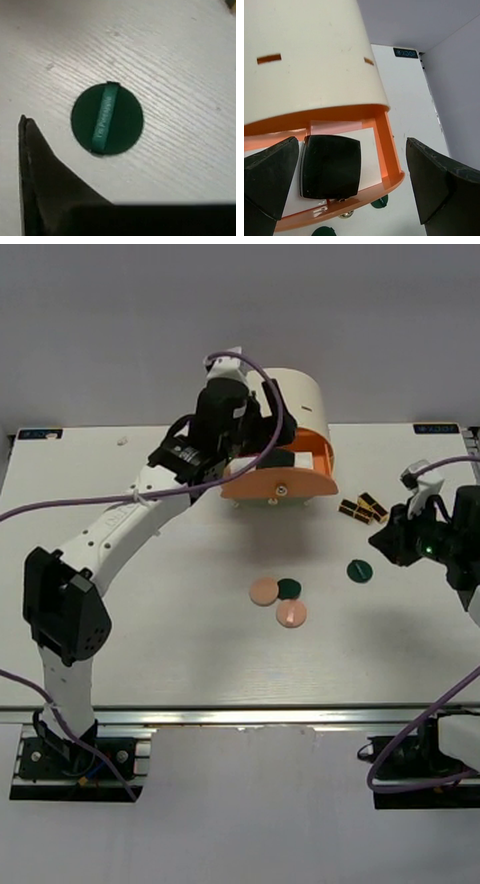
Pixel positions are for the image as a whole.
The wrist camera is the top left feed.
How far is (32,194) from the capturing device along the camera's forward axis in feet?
0.280

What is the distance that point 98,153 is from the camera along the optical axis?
0.321 metres

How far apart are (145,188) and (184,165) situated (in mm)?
32

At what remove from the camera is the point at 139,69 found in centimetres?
33.5

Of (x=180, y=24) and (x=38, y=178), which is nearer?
(x=38, y=178)

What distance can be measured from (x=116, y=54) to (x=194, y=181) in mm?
106

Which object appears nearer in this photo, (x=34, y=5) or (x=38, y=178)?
(x=38, y=178)

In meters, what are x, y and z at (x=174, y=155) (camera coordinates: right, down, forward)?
(0.038, 0.026, 0.329)

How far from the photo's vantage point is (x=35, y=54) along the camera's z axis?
0.333 meters

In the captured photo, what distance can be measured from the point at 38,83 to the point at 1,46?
42 mm

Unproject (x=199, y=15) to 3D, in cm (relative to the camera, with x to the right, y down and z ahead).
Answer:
(6.0, -7.7, 34.2)

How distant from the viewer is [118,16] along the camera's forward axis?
0.340 meters

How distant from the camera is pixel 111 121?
325mm

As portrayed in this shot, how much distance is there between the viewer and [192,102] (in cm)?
33.4

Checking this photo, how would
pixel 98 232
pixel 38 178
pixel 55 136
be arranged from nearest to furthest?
pixel 98 232 → pixel 38 178 → pixel 55 136

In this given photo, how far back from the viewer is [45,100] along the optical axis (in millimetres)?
329

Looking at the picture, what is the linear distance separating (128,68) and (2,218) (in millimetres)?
144

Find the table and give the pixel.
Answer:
(3,125)

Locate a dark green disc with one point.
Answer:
(107, 118)
